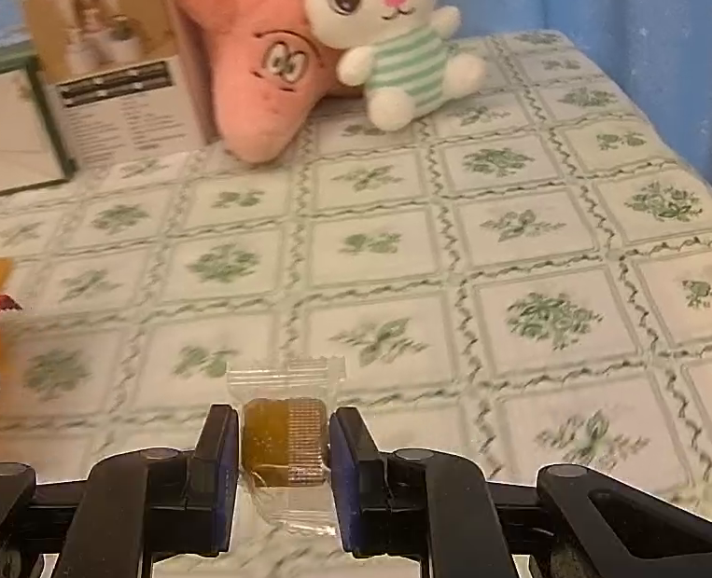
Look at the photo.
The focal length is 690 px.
What's the distance to the surface at (631,6) from the camera position?
Options: 37 cm | 74 cm
74 cm
Distance from camera to the surface at (439,43) minus distance to the surface at (356,325): what is it?
Options: 16 cm | 8 cm
16 cm
farther from camera: the surface at (551,259) than the surface at (45,140)?
Options: No | Yes
No
Which one is more in the foreground, the surface at (201,524) or the surface at (249,451)?
Options: the surface at (249,451) | the surface at (201,524)
the surface at (201,524)
How much distance lies between the surface at (249,451) and the surface at (551,259), point to point?
Options: 18 cm | 32 cm | 57 cm | 10 cm
32 cm
